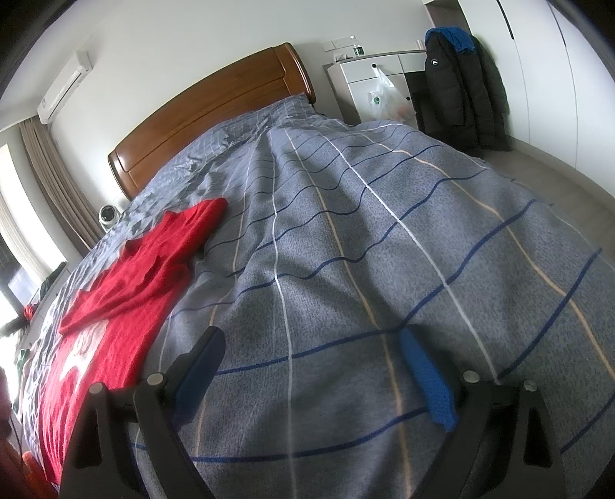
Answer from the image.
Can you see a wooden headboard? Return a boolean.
true

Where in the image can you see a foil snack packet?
I don't see any foil snack packet in this image.

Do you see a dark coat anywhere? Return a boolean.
true

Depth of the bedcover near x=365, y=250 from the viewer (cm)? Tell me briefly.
14.0 cm.

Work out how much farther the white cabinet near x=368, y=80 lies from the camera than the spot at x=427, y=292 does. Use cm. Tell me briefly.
Just about 96.0 cm.

